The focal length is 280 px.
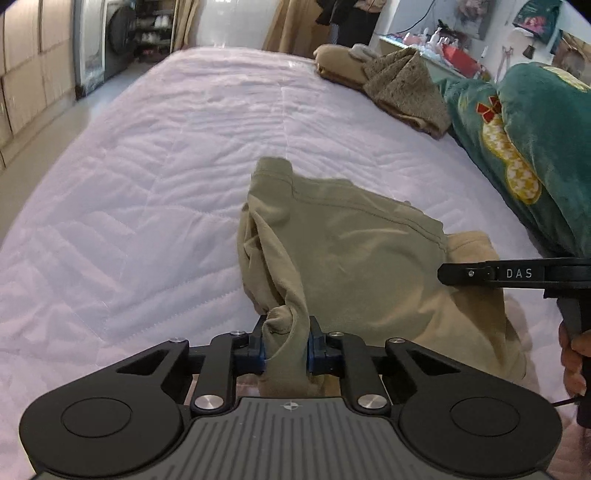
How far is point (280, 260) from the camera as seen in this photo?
160 millimetres

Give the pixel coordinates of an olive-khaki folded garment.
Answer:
[355,259]

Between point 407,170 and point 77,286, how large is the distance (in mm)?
428

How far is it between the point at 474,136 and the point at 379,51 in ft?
4.30

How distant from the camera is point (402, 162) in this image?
393mm

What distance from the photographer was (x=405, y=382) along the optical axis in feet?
0.23

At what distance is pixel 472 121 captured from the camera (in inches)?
20.02

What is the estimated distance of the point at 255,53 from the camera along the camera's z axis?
0.63 m

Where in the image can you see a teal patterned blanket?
[525, 148]

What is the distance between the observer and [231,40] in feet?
7.29

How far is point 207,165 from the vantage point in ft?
0.85

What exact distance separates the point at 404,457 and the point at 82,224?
0.26m

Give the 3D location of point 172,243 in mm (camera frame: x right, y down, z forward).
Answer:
(-91, -7, 194)

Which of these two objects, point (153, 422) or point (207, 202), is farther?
point (207, 202)

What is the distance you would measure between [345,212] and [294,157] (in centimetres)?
14.1

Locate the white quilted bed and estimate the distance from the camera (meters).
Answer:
(166,192), 0.225 meters

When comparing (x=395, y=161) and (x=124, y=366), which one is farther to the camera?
(x=395, y=161)

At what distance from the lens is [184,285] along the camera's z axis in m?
0.18

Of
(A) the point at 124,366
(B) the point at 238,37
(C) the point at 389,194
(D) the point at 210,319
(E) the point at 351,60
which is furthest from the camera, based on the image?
(B) the point at 238,37

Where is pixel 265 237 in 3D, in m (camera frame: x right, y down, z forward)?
(-0.017, -0.010, 0.167)
